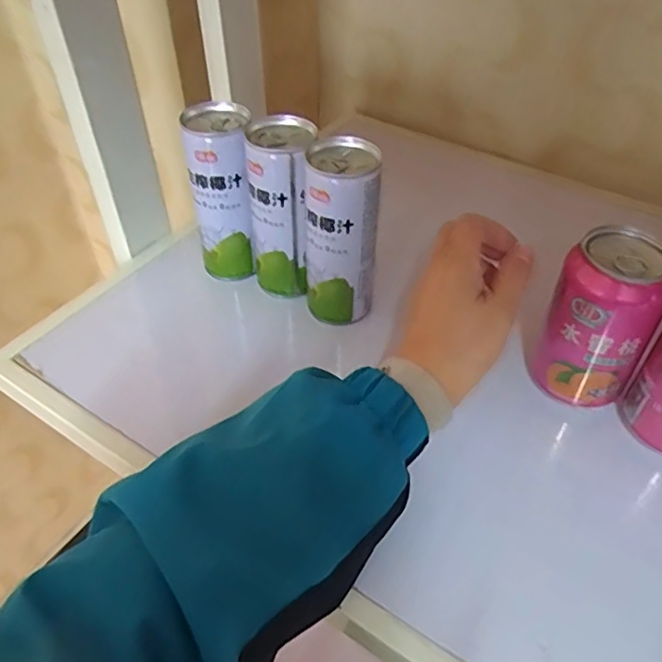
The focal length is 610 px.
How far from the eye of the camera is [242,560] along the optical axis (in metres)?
0.280

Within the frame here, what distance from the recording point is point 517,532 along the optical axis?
346 millimetres

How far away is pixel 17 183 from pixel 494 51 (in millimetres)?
567

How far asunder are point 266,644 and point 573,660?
0.154 metres

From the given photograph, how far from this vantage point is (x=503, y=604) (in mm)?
319

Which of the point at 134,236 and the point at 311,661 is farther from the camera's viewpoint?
the point at 311,661

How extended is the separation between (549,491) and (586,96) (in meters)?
0.427

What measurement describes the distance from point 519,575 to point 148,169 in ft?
1.348

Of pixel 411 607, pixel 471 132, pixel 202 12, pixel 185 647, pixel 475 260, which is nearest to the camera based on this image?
pixel 185 647

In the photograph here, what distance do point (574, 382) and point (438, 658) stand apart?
0.200 meters

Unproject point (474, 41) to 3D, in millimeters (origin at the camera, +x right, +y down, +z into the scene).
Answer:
(148, -298, 625)

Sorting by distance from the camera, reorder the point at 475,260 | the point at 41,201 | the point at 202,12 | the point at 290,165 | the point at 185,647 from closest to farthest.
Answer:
the point at 185,647 → the point at 475,260 → the point at 290,165 → the point at 202,12 → the point at 41,201

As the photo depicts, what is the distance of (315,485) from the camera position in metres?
0.293

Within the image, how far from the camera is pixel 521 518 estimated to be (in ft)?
1.153

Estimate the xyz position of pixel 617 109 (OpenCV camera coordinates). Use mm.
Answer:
(283, -218, 598)

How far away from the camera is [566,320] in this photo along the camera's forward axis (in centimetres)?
37.8

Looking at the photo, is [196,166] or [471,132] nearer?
[196,166]

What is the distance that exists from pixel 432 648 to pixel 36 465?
0.755 metres

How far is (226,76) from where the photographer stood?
0.537m

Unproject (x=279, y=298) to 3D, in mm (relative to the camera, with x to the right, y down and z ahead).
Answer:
(-43, -27, 511)

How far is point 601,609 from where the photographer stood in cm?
32.2

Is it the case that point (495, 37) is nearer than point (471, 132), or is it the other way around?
point (495, 37)

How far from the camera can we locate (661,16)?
1.772 feet
